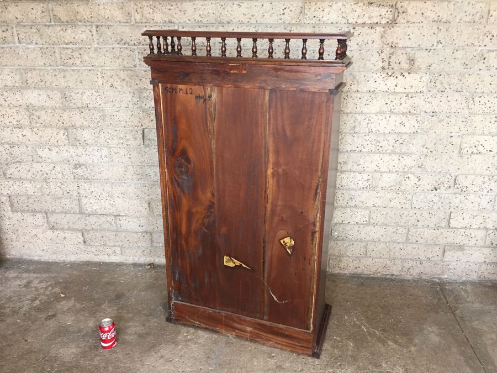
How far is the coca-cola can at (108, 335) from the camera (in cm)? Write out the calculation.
Edge pixels: (105, 318), (109, 349)
True span ≈ 13.6 cm
Span in the image = √((109 - 105)² + (349 - 318)²) = 31 px
Focal length ≈ 420 px
Distance from the camera = focal length · true span / span in the image = 420 · 13.6 / 31 = 184.3 cm
